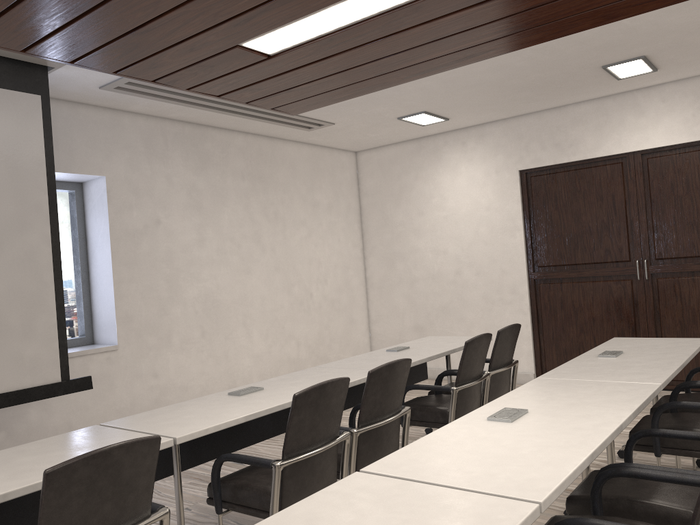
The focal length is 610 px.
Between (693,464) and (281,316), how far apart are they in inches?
163

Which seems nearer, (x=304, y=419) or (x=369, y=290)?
(x=304, y=419)

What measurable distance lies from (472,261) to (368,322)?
1690 millimetres

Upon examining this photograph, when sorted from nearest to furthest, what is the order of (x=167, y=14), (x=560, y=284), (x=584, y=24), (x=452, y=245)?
1. (x=167, y=14)
2. (x=584, y=24)
3. (x=560, y=284)
4. (x=452, y=245)

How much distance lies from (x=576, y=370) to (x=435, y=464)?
1.60 metres

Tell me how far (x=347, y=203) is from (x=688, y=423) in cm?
523

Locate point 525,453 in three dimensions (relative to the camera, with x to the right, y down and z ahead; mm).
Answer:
(554, 603, 1914)

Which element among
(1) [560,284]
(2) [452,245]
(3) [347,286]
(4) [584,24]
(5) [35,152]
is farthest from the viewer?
(3) [347,286]

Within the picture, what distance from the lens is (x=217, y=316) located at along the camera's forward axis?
5938 mm

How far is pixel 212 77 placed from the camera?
3.18 meters

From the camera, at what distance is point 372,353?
4417 mm

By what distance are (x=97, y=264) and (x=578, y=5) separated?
425 cm

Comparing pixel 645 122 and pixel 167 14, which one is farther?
pixel 645 122

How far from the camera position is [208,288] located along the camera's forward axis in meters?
5.88

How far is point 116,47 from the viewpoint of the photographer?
8.81 ft

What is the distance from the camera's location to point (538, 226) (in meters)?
6.56

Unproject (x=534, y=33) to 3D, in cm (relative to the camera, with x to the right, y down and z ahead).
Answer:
(88, -110, 290)

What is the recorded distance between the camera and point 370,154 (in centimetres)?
781

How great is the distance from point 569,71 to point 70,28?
405cm

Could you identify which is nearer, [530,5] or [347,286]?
[530,5]

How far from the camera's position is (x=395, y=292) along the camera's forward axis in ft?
25.1

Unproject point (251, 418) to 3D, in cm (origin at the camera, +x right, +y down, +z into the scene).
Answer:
(-45, 71, 277)

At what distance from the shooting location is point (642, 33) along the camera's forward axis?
433cm
